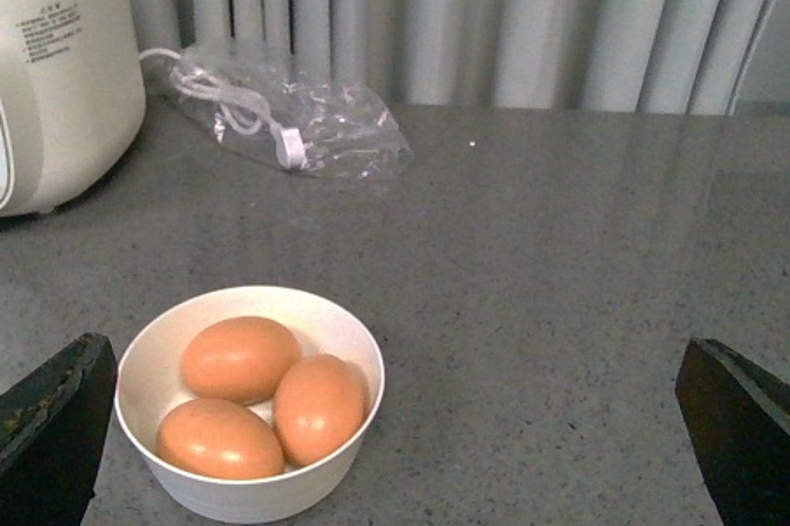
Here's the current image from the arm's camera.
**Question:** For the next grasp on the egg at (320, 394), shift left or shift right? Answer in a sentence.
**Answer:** Relative to my fingers, the egg at (320, 394) is on my left.

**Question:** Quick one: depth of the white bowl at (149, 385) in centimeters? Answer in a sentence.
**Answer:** From the look of it, the white bowl is 32.8 cm from the camera.

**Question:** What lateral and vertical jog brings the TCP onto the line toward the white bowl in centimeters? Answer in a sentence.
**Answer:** To line the gripper up with the white bowl, it should move 9.3 cm to the left and 17.0 cm down.

